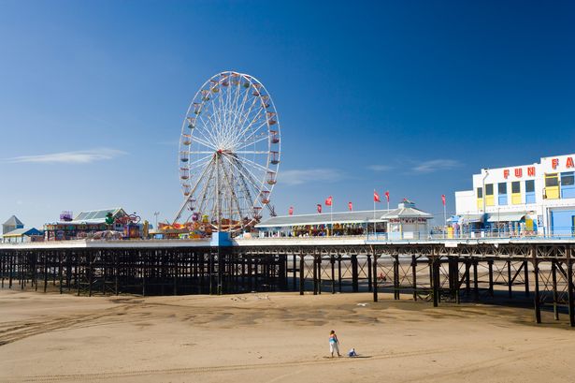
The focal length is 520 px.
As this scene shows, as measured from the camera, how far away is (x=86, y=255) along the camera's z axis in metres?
72.9

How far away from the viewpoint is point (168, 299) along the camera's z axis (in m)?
52.6

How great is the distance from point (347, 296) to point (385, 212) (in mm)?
12376

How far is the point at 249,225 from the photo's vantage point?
65875 mm

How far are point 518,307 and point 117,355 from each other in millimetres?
30608

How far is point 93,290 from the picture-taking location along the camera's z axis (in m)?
63.0

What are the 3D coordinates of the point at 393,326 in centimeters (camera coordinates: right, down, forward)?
(663, 845, 3241)

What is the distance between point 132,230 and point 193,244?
1610 cm

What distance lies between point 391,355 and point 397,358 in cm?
55

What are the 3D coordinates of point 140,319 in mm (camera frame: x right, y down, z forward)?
(-10802, 9426, 38000)

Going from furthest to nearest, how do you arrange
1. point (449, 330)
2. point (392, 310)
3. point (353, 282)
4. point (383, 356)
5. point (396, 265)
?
point (353, 282)
point (396, 265)
point (392, 310)
point (449, 330)
point (383, 356)

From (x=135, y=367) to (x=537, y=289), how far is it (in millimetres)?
23152

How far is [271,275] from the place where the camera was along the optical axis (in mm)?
65188

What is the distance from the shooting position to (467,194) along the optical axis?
1827 inches

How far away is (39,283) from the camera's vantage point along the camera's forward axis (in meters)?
77.5

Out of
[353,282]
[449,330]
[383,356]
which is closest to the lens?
[383,356]

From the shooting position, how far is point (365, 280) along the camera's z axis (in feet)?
233

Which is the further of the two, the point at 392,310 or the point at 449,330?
the point at 392,310

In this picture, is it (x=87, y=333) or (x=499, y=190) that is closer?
(x=87, y=333)

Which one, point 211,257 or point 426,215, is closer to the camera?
point 426,215

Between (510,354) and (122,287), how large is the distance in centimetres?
4910

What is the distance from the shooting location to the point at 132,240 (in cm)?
6122

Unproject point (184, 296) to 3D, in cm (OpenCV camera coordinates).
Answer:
(-1089, 1108, 5466)
